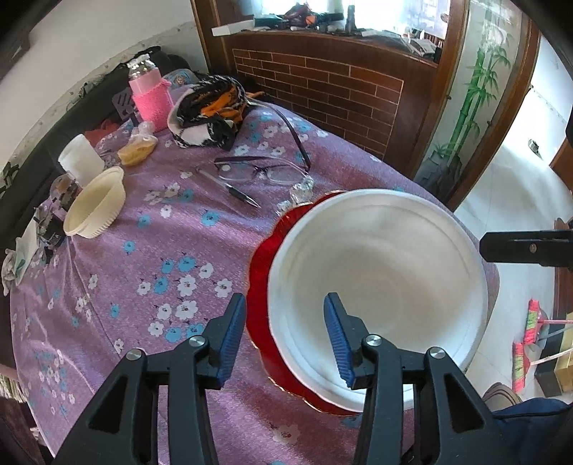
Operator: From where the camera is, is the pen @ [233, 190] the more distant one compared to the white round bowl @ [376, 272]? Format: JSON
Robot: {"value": true}
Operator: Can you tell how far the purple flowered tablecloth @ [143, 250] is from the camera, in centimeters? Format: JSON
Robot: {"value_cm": 26}
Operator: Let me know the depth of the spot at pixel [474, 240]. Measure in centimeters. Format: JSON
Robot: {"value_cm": 22}
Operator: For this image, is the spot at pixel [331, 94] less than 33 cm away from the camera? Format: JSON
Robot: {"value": false}
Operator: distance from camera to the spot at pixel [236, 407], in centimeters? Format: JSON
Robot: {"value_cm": 17}
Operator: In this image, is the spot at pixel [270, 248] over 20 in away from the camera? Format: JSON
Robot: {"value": false}
